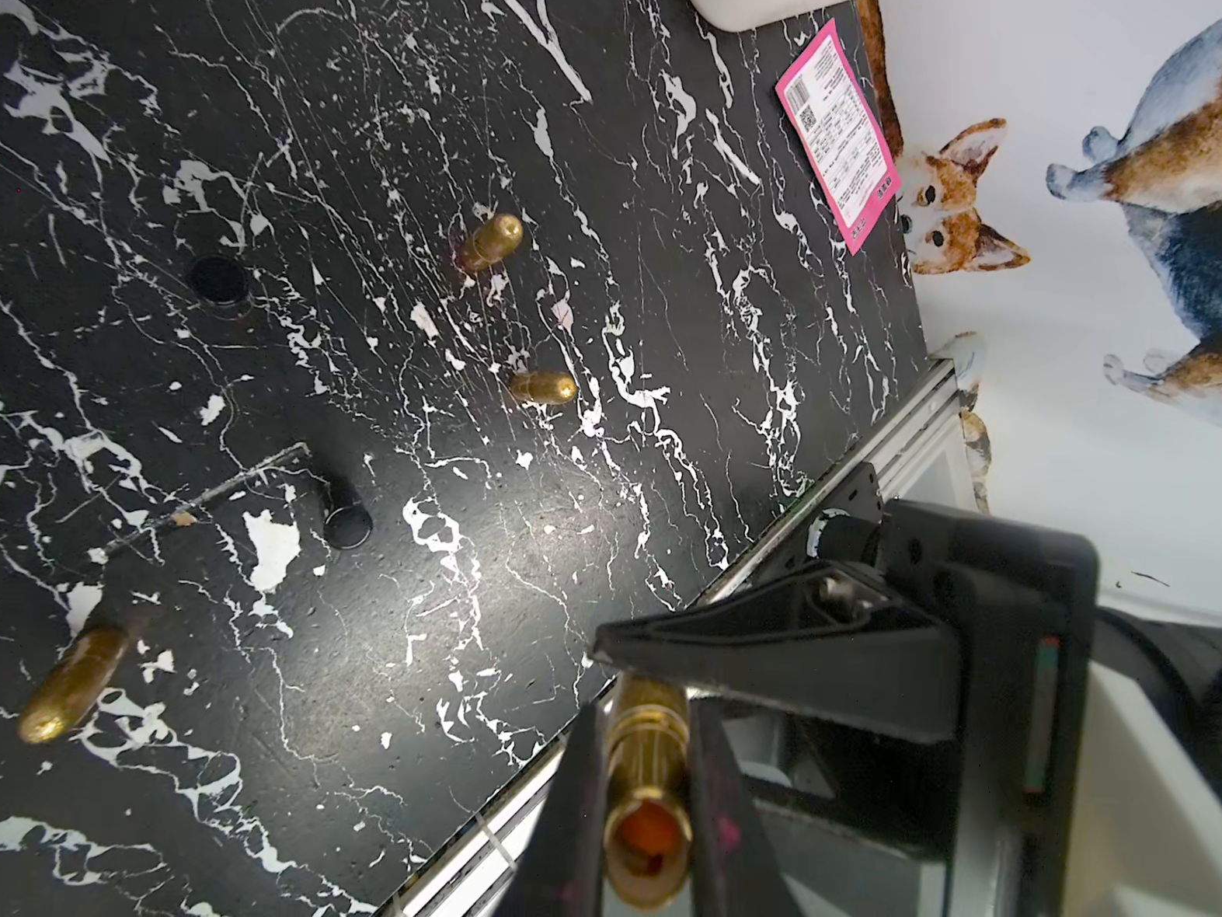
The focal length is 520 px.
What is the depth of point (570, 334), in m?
0.370
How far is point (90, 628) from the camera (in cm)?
24.6
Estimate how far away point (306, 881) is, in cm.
30.7
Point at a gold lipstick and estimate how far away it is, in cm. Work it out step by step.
Pixel: (648, 758)
Edge pixels: (608, 792), (680, 793)
Apparent size = sqrt((680 - 608)^2 + (793 - 792)^2) = 72 px
Physical size: about 1.0 cm
Depth = focal length * physical size / apparent size = 520 * 1.0 / 72 = 7.2 cm
